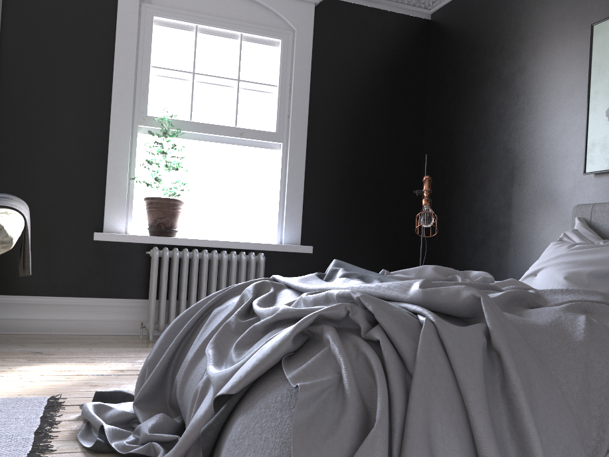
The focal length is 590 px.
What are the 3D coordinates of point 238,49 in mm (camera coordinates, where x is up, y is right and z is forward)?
(1710, -628, 5680)

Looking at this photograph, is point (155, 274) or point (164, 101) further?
point (164, 101)

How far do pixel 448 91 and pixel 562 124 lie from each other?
172 cm

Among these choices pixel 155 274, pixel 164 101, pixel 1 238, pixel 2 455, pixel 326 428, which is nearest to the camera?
pixel 326 428

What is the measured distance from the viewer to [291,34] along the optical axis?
5835 millimetres

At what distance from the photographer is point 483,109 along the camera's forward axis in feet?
17.9

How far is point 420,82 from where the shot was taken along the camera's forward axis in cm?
643

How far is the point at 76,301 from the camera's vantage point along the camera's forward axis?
5207mm

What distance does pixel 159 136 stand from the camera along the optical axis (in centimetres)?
524

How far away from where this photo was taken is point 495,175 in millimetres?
5217

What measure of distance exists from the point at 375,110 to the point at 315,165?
2.98 feet

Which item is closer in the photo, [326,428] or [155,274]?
[326,428]

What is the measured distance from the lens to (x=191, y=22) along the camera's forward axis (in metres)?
5.52

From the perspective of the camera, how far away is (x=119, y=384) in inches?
137

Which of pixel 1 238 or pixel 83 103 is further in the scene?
pixel 83 103

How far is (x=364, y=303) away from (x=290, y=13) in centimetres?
467

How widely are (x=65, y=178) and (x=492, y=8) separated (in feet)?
13.6

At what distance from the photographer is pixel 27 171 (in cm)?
512

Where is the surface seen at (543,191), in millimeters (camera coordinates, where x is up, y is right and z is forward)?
(289, 1881, 4641)

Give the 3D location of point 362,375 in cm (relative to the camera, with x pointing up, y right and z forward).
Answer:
(-40, 16, 160)

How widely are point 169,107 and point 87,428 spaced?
11.6 ft

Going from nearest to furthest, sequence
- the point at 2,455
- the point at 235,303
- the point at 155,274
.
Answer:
the point at 2,455, the point at 235,303, the point at 155,274

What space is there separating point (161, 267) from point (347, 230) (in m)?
1.95
